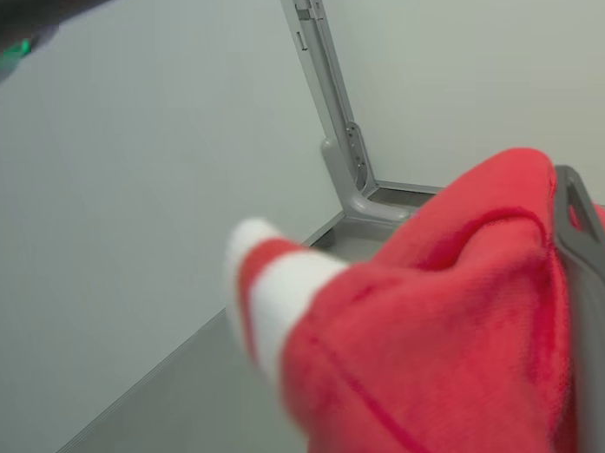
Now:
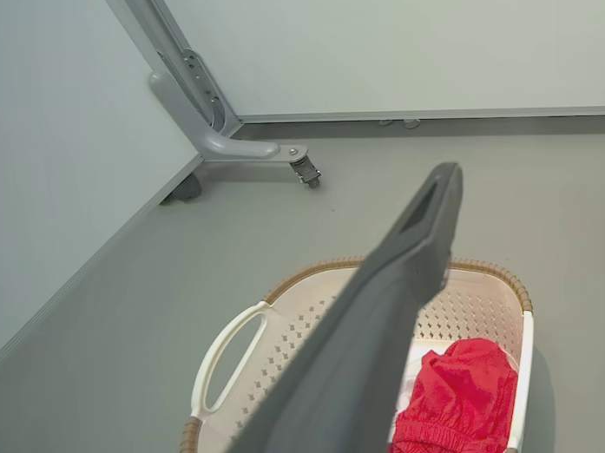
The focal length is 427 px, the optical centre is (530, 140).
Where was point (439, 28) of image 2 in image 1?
[565, 128]
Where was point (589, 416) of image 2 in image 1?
out of view
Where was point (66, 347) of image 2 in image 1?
[205, 367]
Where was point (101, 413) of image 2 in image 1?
[227, 436]
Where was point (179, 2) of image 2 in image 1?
[353, 83]
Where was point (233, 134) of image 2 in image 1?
[369, 195]
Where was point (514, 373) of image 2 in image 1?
out of view
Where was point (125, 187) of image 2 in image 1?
[284, 232]
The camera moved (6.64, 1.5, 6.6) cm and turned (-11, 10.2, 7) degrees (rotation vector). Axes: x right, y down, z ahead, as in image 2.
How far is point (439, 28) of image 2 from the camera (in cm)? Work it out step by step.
Same point in image 1: (565, 128)
Lens distortion: small
Without the rotation = (565, 128) rotated by (11, -10.2, -7) degrees = (482, 45)
Parallax in x = 482 - 439 = 43 px
Pixels from centre = 482 - 530 = -48 px
Depth = (focal length * move right - pixels from centre * move ahead) / parallax = (427 * 6.64 - (-48) * 6.6) / 43 = (2835.28 - (-316.8)) / 43 = 3152.08 / 43 = 73.3 cm
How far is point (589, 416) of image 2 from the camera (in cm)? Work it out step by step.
Same point in image 1: out of view, so can't triangulate
Depth by eye ~ 46.5 cm
